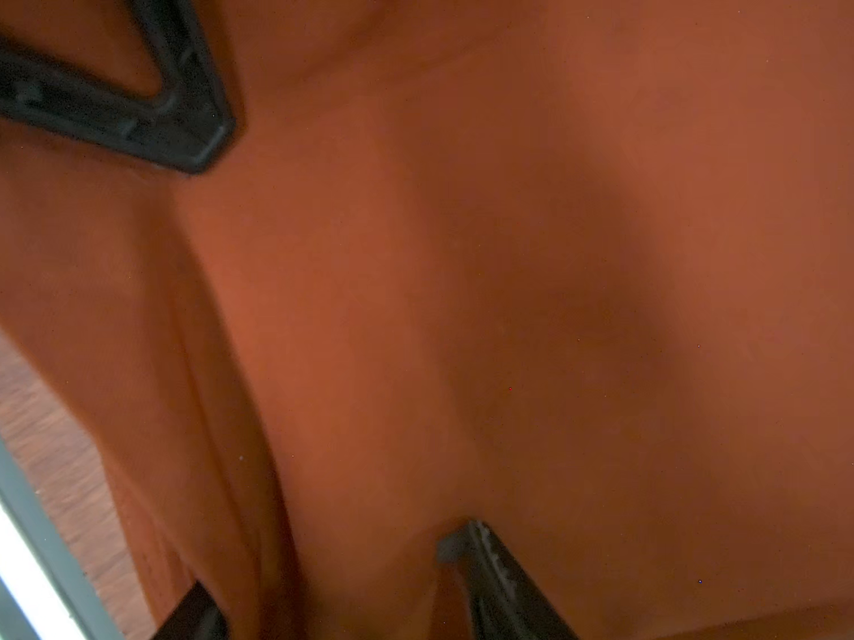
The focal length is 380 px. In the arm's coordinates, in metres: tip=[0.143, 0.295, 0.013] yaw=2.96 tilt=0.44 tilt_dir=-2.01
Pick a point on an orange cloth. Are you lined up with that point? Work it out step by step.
Orange cloth: at (490, 292)
Spot straight below the gripper: (372, 552)
Offset right in the picture ≈ 0.026 m
Offset up in the picture ≈ 0.061 m
Picture right, in the arm's axes = (cos(yaw), sin(yaw)) = (cos(2.96), sin(2.96)) = (-0.984, 0.181)
Picture up, in the arm's axes = (-sin(yaw), cos(yaw)) = (-0.181, -0.984)
Move = offset right × picture right + offset up × picture up = 0.026 × (-0.984, 0.181) + 0.061 × (-0.181, -0.984) = (-0.037, -0.055) m
New position = tip + move = (0.143, 0.295) + (-0.037, -0.055) = (0.106, 0.240) m
Distance to move = √((-0.037)² + (-0.055)²) = 0.066 m
Lined up (within 0.02 m)? 0.066 ≥ 0.02, so no
